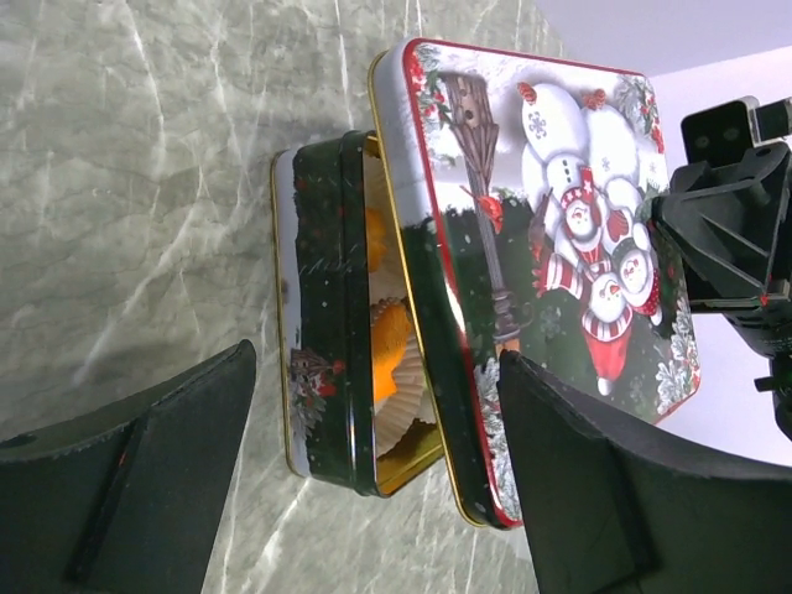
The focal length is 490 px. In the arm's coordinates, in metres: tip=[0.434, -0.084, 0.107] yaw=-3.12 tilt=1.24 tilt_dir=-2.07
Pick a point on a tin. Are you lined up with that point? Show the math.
Tin: at (337, 446)
Where the gripper would land if it went straight down: (194, 350)
Offset right in the picture ≈ 0.053 m
Offset up in the picture ≈ -0.043 m
Picture right, in the arm's axes = (cos(yaw), sin(yaw)) = (cos(-3.12), sin(-3.12)) = (-1.000, -0.022)
Picture up, in the arm's axes = (-sin(yaw), cos(yaw)) = (0.022, -1.000)
Move = offset right × picture right + offset up × picture up = 0.053 × (-1.000, -0.022) + (-0.043) × (0.022, -1.000) = (-0.054, 0.042) m
New position = tip + move = (0.434, -0.084) + (-0.054, 0.042) = (0.380, -0.042) m
Length of the move = √((-0.054)² + 0.042²) = 0.068 m
Lined up (within 0.02 m)? 0.068 ≥ 0.02, so no
